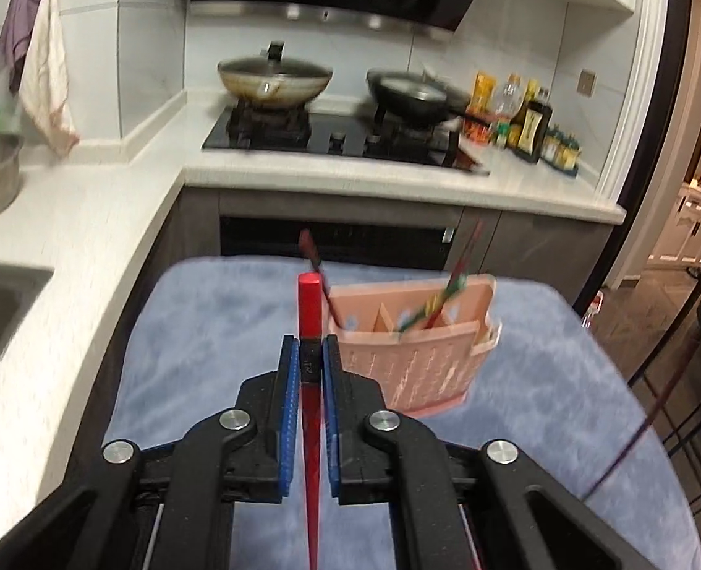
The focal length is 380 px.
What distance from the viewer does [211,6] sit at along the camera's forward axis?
2.943 feet

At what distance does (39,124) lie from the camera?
0.537 m

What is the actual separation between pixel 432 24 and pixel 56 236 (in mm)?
1222

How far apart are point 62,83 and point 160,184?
1.041 ft

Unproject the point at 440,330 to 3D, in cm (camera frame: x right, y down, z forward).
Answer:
(7.9, 4.0, 32.6)

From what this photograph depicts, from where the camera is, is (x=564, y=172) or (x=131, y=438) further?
(x=564, y=172)

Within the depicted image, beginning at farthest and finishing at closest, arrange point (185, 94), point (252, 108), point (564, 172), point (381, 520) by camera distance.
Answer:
point (564, 172)
point (185, 94)
point (252, 108)
point (381, 520)

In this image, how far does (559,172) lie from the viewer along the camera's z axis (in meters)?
1.178

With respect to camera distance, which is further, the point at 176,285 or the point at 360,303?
the point at 176,285

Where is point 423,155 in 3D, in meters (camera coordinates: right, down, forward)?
(0.206, -0.347, 0.985)

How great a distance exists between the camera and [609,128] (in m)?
1.020

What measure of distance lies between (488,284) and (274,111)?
826 millimetres

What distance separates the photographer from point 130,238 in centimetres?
50.2

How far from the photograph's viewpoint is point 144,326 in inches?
18.13

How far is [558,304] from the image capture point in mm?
634

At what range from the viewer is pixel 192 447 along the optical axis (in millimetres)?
67

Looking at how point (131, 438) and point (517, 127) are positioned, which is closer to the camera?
point (131, 438)

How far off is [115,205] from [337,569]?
2.082ft

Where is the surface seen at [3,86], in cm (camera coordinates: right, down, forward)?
(-75.9, -41.9, 48.3)

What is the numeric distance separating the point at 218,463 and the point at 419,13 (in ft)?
4.296

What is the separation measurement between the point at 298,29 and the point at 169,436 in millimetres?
1225

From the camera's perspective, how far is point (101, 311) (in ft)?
1.255

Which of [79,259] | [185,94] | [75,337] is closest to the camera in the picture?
[75,337]
